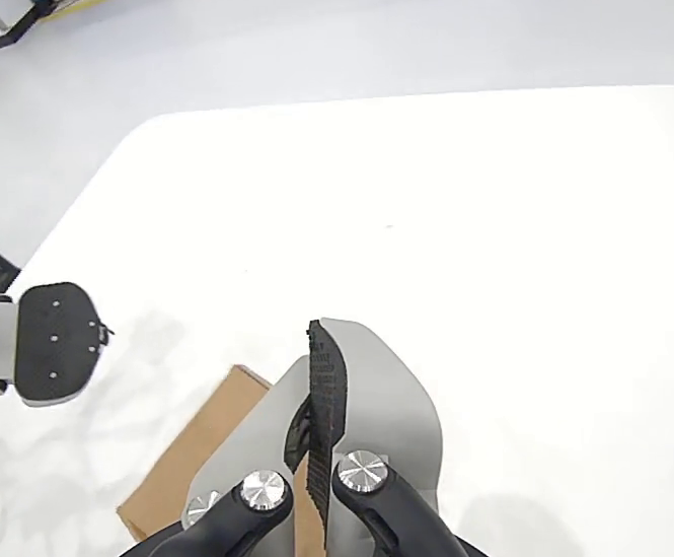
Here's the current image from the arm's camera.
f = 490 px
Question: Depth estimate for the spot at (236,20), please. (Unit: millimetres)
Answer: 2266 millimetres

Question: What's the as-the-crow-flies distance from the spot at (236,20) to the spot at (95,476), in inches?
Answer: 92.6 inches

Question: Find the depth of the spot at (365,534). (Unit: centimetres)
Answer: 7.5 centimetres

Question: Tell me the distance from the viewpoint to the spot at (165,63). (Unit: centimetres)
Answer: 225.8 centimetres

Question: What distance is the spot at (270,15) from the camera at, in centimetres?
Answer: 218.6 centimetres

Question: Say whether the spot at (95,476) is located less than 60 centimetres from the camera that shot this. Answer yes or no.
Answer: yes

